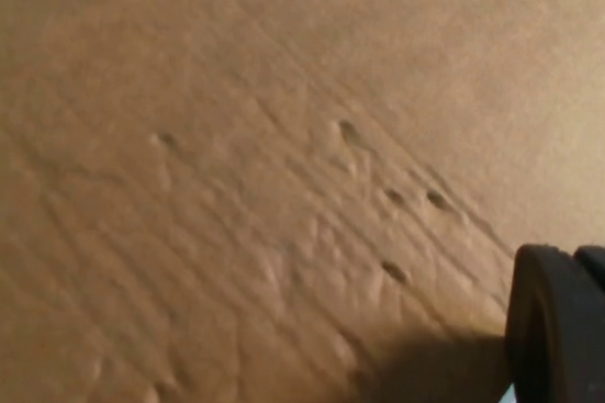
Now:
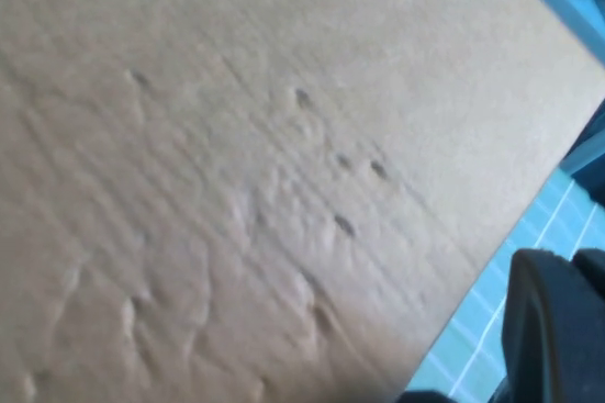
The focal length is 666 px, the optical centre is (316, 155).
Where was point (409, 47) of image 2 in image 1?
[477, 46]
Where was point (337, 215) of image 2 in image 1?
[385, 261]
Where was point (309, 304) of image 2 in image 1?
[350, 371]
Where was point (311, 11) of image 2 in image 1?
[359, 26]
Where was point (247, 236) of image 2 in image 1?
[281, 300]
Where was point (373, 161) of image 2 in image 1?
[430, 191]
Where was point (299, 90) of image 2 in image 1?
[343, 122]
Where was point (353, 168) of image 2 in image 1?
[405, 203]
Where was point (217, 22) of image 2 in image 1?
[252, 60]
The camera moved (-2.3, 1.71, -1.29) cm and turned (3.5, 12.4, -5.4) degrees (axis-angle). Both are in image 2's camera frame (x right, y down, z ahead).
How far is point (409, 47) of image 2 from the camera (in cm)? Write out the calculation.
Match in image 1: (477, 46)
Lens distortion: small
Without the rotation = (477, 46) rotated by (-3.5, -12.4, 5.4) degrees = (337, 98)
Disparity in x = 337 - 409 = -72 px
Pixels from centre = 337 - 316 = 21 px
Depth = (focal length * move right - pixels from centre * move ahead) / disparity = (666 * (-2.3) - 21 * (-1.29)) / (-72) = (-1531.8 - (-27.09)) / (-72) = -1504.71 / (-72) = 20.9 cm
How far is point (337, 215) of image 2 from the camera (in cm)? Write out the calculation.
Match in image 1: (385, 261)
Lens distortion: small
Without the rotation = (385, 261) rotated by (-3.5, -12.4, 5.4) degrees = (228, 303)
Disparity in x = 228 - 337 = -109 px
Pixels from centre = 228 - 316 = -88 px
Depth = (focal length * move right - pixels from centre * move ahead) / disparity = (666 * (-2.3) - (-88) * (-1.29)) / (-109) = (-1531.8 - 113.52) / (-109) = -1645.32 / (-109) = 15.1 cm
